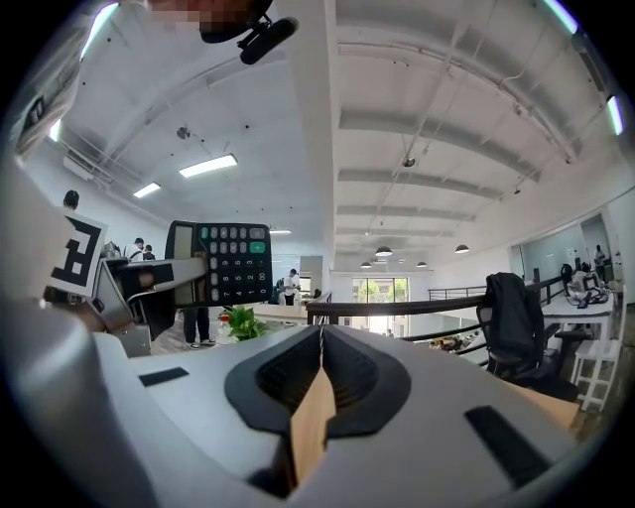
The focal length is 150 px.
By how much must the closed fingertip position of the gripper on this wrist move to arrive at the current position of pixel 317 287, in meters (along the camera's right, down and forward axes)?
(-0.076, 1.358, 6.041)

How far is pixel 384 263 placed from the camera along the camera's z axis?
261.65 inches

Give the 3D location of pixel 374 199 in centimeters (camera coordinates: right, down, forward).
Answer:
(169.5, -166.7, 435.8)

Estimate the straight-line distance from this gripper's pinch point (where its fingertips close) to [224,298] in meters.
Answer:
0.139

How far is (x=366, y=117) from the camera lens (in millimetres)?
1913

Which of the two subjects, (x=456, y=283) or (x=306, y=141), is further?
(x=456, y=283)

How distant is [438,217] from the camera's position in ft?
14.637

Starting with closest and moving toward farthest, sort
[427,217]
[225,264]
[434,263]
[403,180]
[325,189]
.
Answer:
1. [225,264]
2. [325,189]
3. [403,180]
4. [427,217]
5. [434,263]

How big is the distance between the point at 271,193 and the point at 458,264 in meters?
7.719

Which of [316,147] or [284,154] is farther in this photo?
[284,154]

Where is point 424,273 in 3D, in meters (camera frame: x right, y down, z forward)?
(4.876, 0.932, 6.166)

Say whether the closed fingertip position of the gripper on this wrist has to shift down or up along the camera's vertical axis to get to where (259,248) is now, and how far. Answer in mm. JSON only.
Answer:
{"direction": "up", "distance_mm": 60}

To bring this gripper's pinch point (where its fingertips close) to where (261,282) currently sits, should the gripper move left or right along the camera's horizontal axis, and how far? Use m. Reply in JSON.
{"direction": "left", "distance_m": 0.076}

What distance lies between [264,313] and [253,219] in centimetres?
482.7

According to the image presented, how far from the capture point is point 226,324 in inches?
19.42

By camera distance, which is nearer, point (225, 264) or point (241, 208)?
point (225, 264)

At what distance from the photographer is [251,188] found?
3913 mm

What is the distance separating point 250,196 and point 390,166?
4.066m

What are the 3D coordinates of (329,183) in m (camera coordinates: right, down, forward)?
(0.104, -0.738, 1.480)

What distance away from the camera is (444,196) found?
12.008 feet

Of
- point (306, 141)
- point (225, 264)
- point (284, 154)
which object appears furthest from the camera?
point (284, 154)

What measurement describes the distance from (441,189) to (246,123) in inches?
187.66

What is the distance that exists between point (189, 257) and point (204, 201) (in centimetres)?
610.0

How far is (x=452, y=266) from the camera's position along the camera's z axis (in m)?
5.279

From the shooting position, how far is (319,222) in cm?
586.7

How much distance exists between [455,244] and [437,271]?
1.556 meters

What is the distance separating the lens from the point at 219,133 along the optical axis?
206.8 centimetres
